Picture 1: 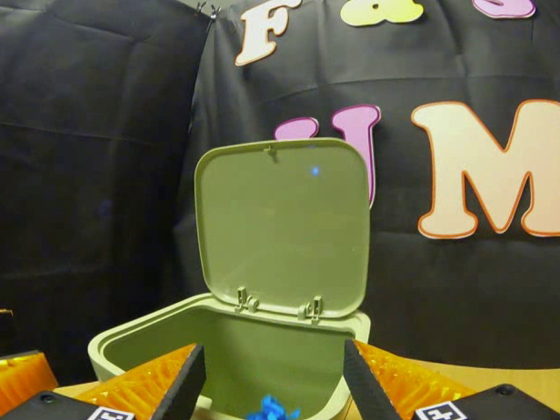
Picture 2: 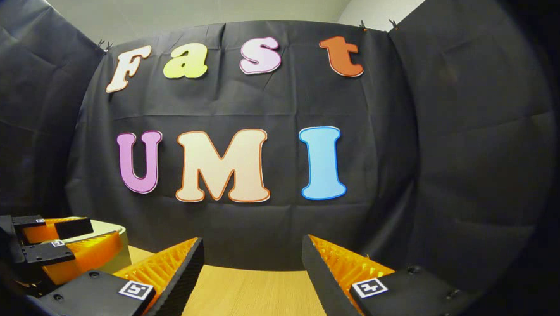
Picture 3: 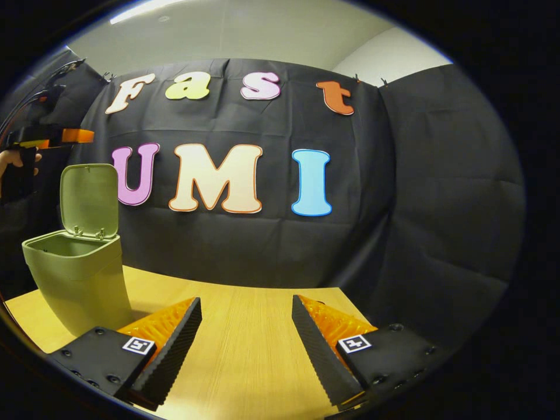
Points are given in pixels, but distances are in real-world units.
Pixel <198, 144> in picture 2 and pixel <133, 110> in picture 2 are 0.43 metres apart.
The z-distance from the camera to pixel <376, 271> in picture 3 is 0.84 metres.
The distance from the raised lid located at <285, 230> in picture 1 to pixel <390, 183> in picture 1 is 0.37 metres.
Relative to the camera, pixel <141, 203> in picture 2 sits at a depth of 0.71 metres.
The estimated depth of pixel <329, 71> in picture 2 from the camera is 0.83 metres.
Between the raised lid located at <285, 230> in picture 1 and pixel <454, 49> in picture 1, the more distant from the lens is pixel <454, 49> in picture 1.
